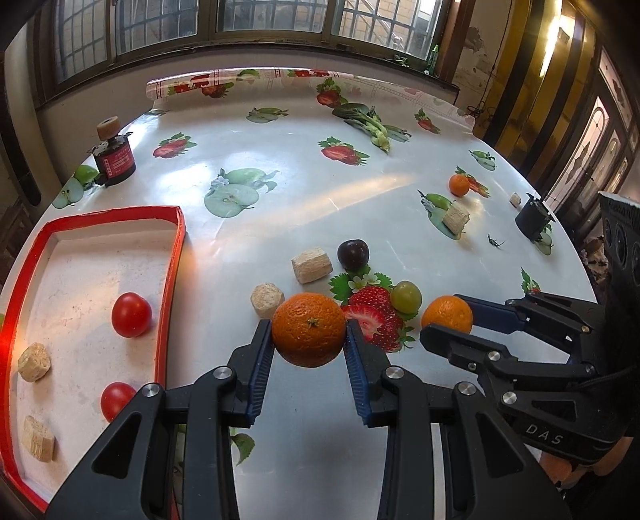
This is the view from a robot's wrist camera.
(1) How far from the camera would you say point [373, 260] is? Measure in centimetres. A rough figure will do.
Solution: 23 centimetres.
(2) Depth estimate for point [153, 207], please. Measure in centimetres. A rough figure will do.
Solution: 19 centimetres.
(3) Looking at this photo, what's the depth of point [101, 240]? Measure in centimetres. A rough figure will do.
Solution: 20 centimetres.
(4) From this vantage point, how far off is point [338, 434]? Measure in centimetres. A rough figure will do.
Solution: 13 centimetres.
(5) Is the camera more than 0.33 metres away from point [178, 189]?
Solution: No.
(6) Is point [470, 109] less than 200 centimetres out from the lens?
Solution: Yes.
